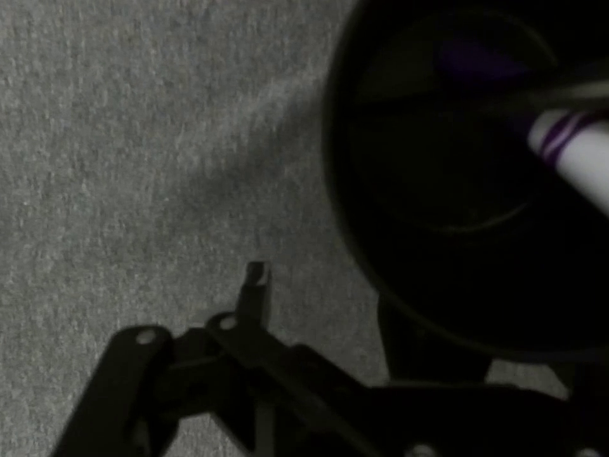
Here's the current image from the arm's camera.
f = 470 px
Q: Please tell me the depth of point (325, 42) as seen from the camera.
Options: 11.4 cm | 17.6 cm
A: 17.6 cm
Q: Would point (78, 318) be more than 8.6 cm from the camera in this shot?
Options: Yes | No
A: Yes
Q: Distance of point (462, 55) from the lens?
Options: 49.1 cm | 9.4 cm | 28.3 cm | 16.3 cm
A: 16.3 cm
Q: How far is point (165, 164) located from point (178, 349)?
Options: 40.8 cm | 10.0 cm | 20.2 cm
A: 10.0 cm
